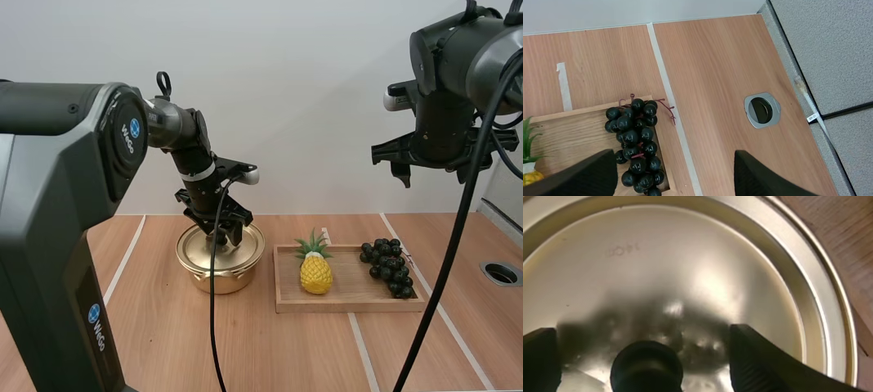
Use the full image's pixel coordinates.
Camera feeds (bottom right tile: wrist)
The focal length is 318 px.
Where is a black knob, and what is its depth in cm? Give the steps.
Pixel: (646, 387)
Edges: (611, 388), (681, 388)
Size in pixels = 681 - 611 = 70 px
Actual size ≈ 2.3 cm
Depth = focal length * actual size / size in pixels = 318 * 2.3 / 70 = 10.4 cm
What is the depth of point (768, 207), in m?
0.127
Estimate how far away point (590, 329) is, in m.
0.125
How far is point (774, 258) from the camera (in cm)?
13.2
